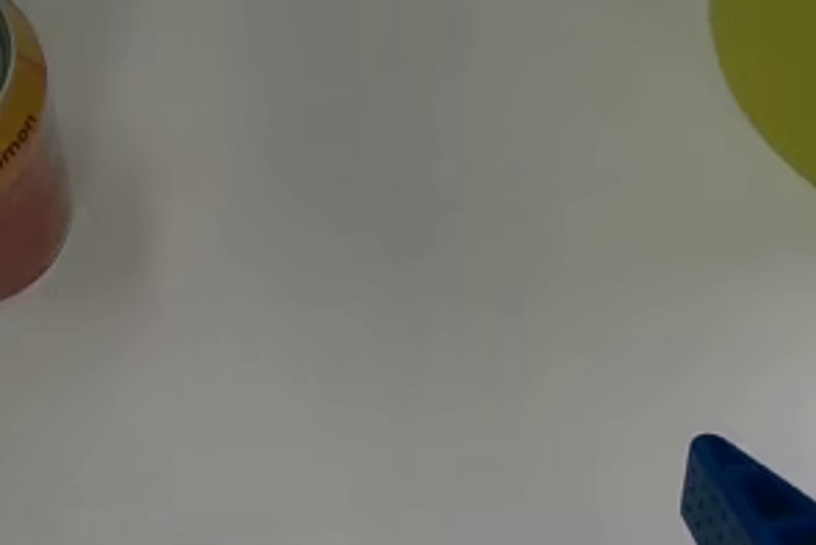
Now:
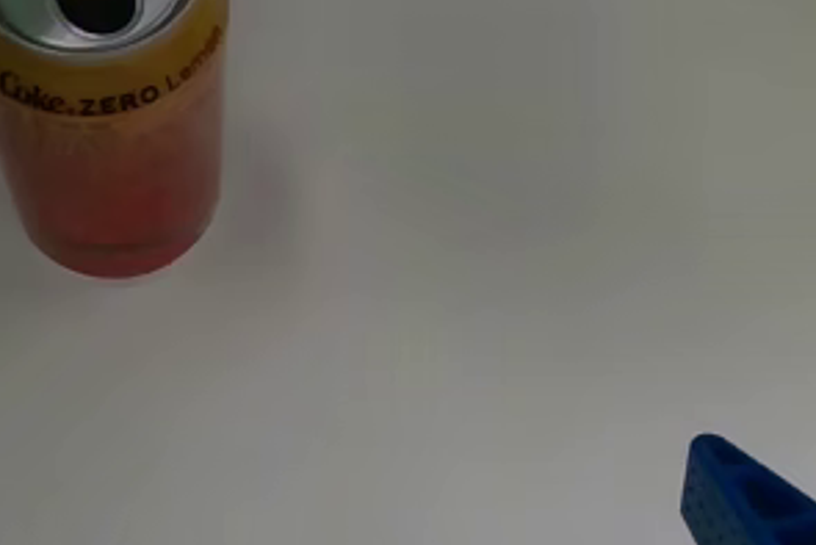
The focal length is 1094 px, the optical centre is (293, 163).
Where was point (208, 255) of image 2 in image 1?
[62, 284]
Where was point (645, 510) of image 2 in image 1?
[469, 529]
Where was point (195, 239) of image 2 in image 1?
[48, 269]
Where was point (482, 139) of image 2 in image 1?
[338, 162]
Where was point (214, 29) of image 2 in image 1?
[27, 118]
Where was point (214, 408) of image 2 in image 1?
[62, 435]
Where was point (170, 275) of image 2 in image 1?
[23, 304]
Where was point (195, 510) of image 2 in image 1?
[40, 535]
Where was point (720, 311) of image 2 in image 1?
[557, 334]
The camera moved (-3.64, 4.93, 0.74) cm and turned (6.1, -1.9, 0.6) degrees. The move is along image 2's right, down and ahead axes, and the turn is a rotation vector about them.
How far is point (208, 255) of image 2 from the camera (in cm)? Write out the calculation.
In image 1: (62, 284)
Lens distortion: small
Corrected for the turn = (62, 284) rotated by (-6.1, 1.9, -0.6) degrees = (98, 405)
Disparity in y = 405 − 255 = 150 px
Pixels from centre = 405 − 163 = 242 px
Depth = (focal length × move down − pixels from centre × move ahead) ÷ disparity = (1094 × 4.93 − 242 × 0.74) ÷ 150 = (5393.42 − 179.08) ÷ 150 = 5214.34 ÷ 150 = 34.8 cm
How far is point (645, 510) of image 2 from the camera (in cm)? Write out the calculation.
In image 1: (469, 529)
Lens distortion: small
Corrected for the turn = (469, 529) rotated by (-6.1, 1.9, -0.6) degrees = (520, 664)
Disparity in y = 664 − 510 = 154 px
Pixels from centre = 664 − 163 = 501 px
Depth = (focal length × move down − pixels from centre × move ahead) ÷ disparity = (1094 × 4.93 − 501 × 0.74) ÷ 154 = (5393.42 − 370.74) ÷ 154 = 5022.68 ÷ 154 = 32.6 cm
